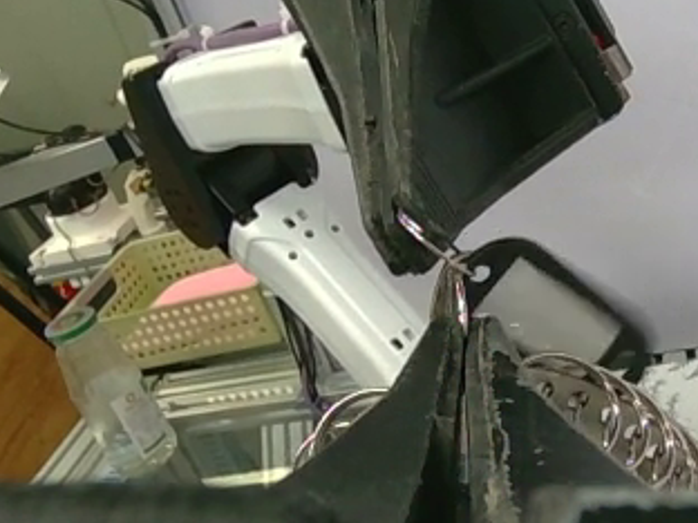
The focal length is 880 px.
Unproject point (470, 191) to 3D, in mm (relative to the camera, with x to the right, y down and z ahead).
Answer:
(25, -14, 176)

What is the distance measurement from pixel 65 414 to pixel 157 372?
156.4cm

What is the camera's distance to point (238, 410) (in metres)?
0.944

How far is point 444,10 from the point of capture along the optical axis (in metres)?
0.200

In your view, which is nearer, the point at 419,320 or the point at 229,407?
the point at 419,320

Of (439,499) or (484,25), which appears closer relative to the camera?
(439,499)

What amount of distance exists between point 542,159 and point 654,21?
536 millimetres

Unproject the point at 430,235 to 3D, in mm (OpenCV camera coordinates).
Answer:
(15, -5, 161)

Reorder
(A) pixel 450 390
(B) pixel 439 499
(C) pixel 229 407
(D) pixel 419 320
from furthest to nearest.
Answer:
(C) pixel 229 407 → (D) pixel 419 320 → (A) pixel 450 390 → (B) pixel 439 499

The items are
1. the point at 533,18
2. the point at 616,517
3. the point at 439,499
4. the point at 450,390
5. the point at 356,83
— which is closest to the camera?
the point at 616,517

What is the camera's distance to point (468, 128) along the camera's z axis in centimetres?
18.9

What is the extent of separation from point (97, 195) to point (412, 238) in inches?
54.41

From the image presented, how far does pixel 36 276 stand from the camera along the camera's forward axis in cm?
149.5

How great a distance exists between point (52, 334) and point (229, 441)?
0.647 feet

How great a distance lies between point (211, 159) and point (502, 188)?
387mm

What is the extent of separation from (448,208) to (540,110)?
6.1 centimetres

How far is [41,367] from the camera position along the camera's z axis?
2516mm

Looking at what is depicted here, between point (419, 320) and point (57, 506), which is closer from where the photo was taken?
point (57, 506)

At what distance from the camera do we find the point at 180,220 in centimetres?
59.2

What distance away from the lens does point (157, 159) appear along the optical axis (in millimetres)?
562

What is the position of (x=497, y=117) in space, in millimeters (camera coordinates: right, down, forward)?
(35, -34, 205)

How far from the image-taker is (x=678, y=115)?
70.7 centimetres

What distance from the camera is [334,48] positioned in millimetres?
199
